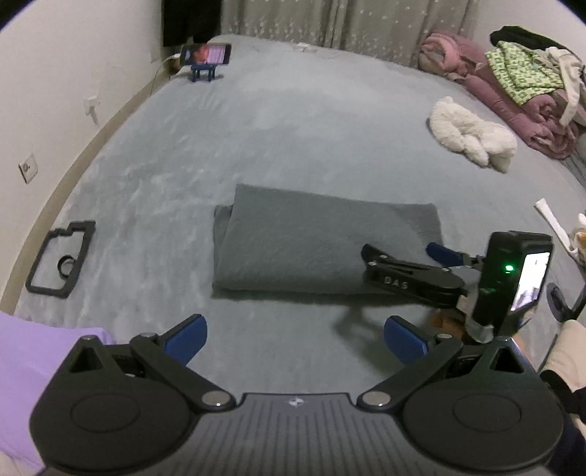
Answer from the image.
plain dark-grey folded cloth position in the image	(322, 245)
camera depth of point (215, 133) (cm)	47.6
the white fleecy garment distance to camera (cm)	58.7
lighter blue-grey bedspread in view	yes
